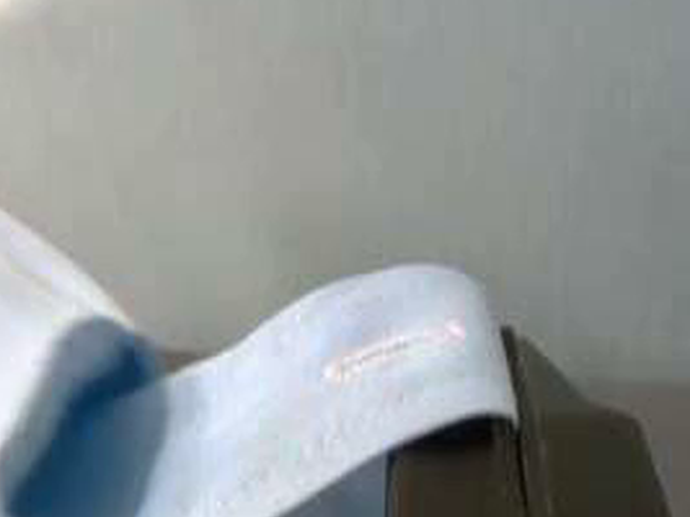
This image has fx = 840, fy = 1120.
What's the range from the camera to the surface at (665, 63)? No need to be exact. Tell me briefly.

I'd say 51cm.

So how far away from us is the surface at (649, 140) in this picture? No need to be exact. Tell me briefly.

Roughly 53cm from the viewpoint.

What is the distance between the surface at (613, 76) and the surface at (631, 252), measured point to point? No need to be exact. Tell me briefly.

Roughly 9cm.

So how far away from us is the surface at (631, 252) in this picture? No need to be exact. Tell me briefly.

About 56cm.

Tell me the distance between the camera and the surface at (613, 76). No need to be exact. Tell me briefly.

About 53cm from the camera.

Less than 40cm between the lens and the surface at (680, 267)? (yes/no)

No

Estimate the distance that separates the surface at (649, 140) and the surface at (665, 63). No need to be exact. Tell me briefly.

Somewhere around 4cm.

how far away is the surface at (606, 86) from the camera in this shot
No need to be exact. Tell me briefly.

Somewhere near 54cm.

